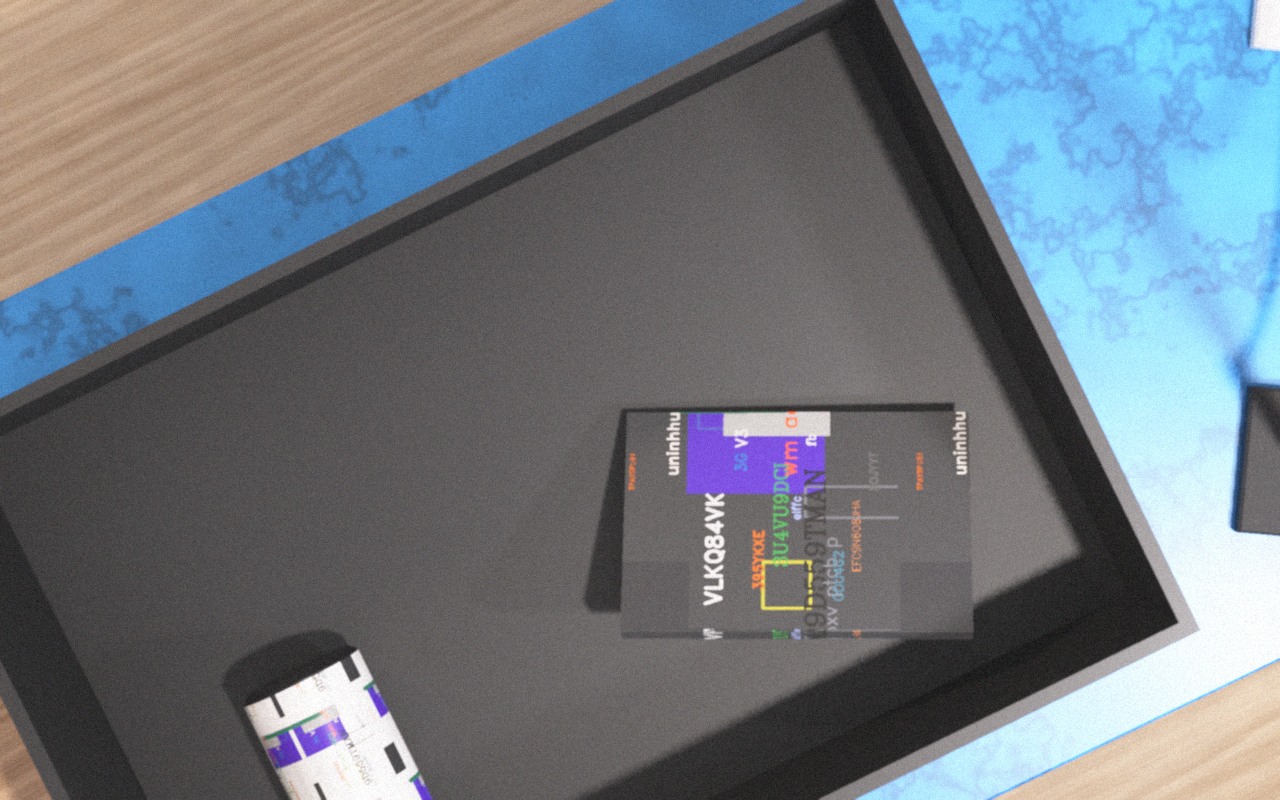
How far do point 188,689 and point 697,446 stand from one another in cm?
33.9

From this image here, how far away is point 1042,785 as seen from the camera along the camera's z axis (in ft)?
8.085

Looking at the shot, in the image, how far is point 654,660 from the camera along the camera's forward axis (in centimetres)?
175.6

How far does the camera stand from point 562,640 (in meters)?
1.756

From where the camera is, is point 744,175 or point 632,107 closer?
point 632,107

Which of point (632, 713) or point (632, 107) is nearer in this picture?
point (632, 107)

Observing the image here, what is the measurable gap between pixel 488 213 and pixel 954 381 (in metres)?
0.296

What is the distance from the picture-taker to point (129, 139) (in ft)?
8.036

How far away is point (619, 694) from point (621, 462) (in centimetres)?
13.9

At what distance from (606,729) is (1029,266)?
375 millimetres

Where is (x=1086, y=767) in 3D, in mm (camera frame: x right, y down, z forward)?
(375, 309, 2464)

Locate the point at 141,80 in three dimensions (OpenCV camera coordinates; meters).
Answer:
(-0.416, -0.267, 2.448)

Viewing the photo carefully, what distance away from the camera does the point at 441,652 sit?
1.756 meters

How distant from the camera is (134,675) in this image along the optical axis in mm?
1757

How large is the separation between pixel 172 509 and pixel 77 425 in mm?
76

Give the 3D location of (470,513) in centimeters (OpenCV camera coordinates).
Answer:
(-10.1, 6.8, 175.3)

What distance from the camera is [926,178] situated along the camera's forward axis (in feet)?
5.716

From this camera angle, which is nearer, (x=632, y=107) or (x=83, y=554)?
(x=632, y=107)

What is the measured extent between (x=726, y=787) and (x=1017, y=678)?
205mm

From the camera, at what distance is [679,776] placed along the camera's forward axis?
5.767 feet

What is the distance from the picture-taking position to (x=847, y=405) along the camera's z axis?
5.745 feet
